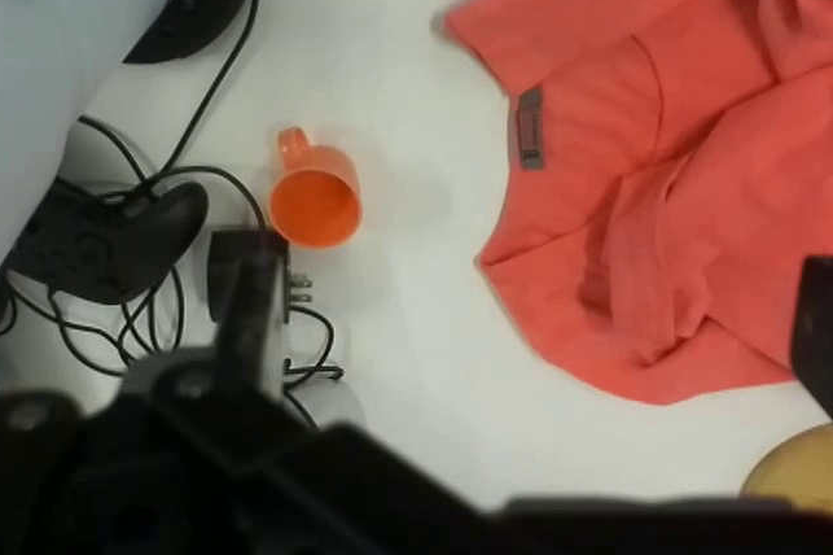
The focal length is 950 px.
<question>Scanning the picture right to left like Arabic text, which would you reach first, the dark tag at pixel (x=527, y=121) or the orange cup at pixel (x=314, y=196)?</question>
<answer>the dark tag</answer>
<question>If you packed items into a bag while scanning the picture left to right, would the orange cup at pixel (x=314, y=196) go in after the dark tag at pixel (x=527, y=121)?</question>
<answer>no</answer>
